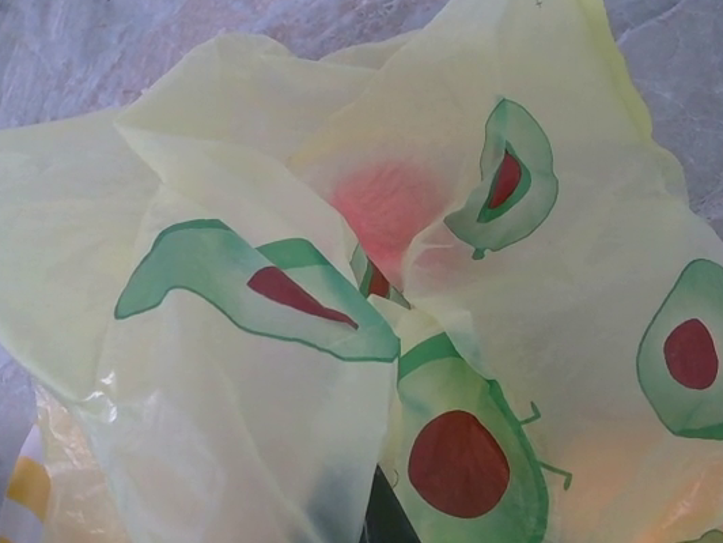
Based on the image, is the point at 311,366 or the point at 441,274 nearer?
the point at 311,366

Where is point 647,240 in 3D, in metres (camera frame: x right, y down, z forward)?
(0.113, -0.012, 0.215)

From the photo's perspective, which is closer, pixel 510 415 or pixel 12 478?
pixel 510 415

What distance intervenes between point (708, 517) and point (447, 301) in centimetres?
11.5

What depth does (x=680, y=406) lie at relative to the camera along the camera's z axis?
189 millimetres

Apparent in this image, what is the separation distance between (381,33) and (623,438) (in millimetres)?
255

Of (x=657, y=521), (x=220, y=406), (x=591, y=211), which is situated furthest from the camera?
(x=591, y=211)

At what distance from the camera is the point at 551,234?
0.218 m

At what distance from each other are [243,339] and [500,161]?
0.152 metres

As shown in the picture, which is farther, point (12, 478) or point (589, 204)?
point (12, 478)

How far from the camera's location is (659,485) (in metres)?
0.185

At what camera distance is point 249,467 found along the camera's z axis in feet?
0.254

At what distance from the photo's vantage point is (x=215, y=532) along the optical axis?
0.072 metres

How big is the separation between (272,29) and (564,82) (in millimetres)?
230

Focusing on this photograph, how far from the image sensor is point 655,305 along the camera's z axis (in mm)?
200

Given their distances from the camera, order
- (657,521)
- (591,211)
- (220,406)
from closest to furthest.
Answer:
(220,406)
(657,521)
(591,211)

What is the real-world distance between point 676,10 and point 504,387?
0.183 m

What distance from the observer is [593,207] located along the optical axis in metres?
0.222

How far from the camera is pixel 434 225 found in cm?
22.2

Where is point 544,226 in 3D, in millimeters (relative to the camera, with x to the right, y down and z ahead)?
(74, -18, 218)

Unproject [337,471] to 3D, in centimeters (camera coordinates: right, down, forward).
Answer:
(-0.4, 3.0, 7.9)

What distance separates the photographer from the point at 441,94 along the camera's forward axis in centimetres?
21.5

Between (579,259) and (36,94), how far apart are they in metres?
0.565
